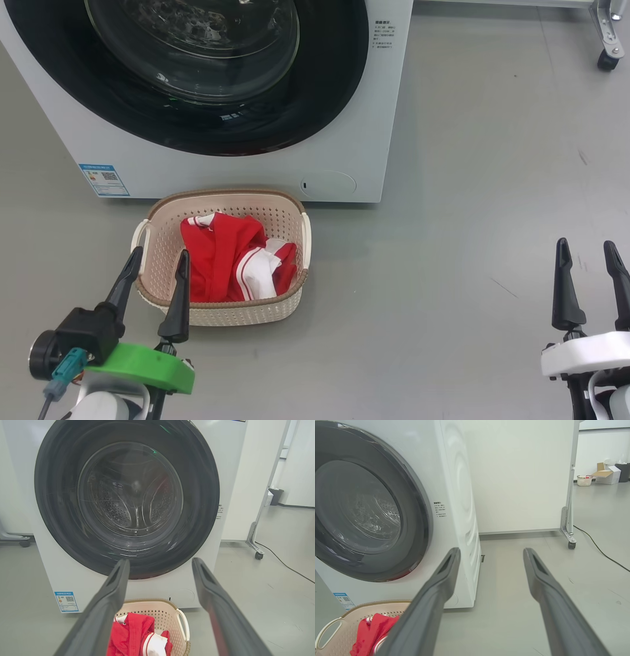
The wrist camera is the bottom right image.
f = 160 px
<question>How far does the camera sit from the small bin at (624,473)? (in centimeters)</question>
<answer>Approximately 239.5 centimeters.</answer>
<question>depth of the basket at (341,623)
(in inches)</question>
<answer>Approximately 21.8 inches.</answer>
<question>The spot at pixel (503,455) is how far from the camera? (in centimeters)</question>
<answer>Approximately 93.0 centimeters.</answer>
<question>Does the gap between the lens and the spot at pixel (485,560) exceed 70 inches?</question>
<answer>No.</answer>
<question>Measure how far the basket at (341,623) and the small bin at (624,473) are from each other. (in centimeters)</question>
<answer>Approximately 371.0 centimeters.</answer>
